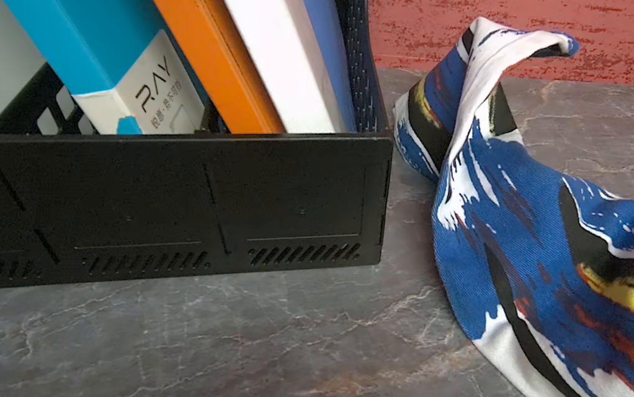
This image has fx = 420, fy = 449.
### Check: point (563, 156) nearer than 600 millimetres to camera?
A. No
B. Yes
B

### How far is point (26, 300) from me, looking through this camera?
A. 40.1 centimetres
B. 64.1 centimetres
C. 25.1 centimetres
C

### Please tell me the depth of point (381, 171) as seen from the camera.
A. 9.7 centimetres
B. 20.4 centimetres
B

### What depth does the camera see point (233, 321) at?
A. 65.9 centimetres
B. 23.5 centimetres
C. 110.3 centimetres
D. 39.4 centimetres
B

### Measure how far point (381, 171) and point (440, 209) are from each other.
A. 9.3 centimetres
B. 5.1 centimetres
B

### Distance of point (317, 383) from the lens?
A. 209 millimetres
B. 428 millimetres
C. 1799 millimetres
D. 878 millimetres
A

